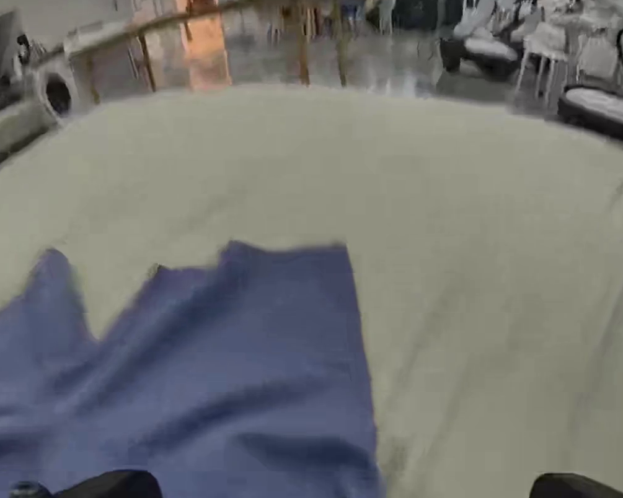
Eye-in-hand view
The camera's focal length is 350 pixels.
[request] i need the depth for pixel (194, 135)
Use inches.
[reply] 21.9 inches
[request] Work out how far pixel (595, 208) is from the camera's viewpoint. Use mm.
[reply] 312 millimetres
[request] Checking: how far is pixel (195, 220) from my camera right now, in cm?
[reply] 33.4 centimetres
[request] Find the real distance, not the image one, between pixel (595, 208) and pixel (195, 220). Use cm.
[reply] 43.0 centimetres
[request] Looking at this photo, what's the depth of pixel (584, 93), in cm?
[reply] 146.4 centimetres
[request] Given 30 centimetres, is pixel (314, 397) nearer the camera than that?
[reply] yes
